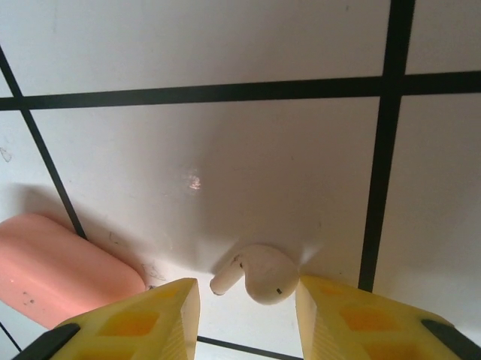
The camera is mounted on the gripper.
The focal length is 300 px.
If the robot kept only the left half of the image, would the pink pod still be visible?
Yes.
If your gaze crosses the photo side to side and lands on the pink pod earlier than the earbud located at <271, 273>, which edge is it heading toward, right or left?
Right.
